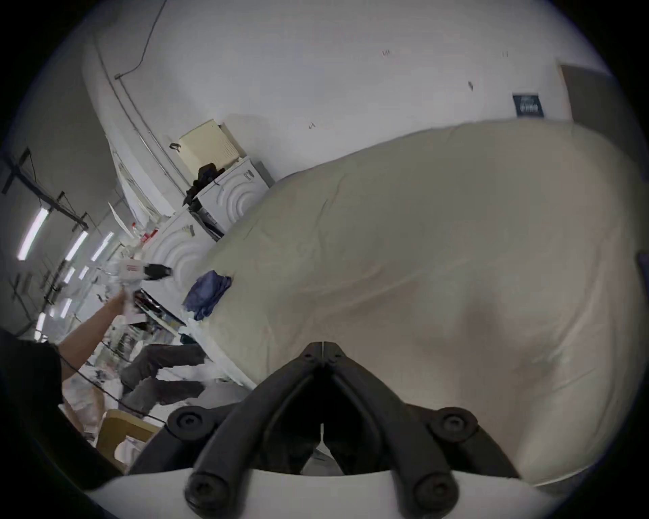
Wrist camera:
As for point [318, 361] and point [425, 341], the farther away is point [425, 341].
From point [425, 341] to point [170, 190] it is 2.339 meters.
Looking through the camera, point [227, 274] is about 0.617 meters away.
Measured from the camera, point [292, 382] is 0.069 meters away.
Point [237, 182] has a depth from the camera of 1.276 meters.
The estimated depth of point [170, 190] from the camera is 1.510 meters.
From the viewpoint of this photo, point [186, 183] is 1.626 meters away.
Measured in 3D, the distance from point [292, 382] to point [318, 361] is 0.019 meters.
